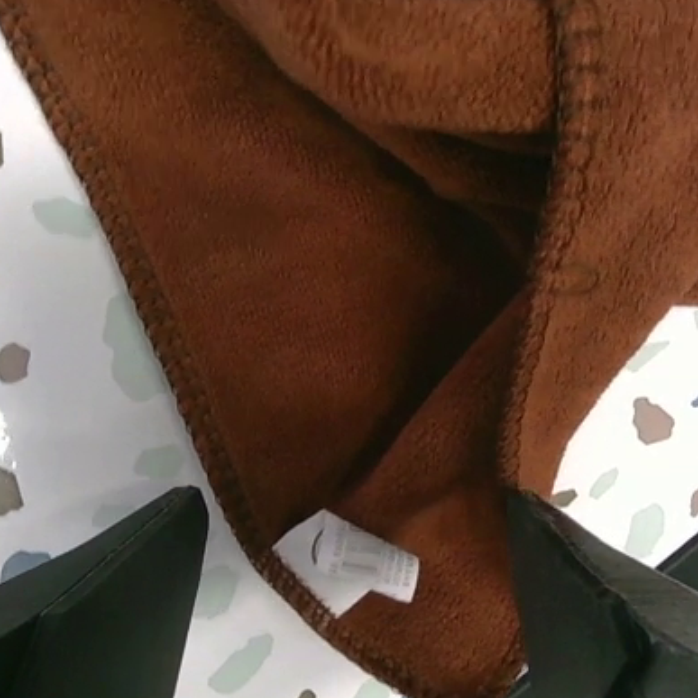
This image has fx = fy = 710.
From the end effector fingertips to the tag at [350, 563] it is 2.5cm.
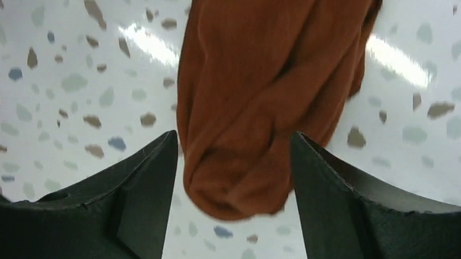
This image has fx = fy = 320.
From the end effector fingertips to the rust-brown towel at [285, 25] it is 10.6cm.
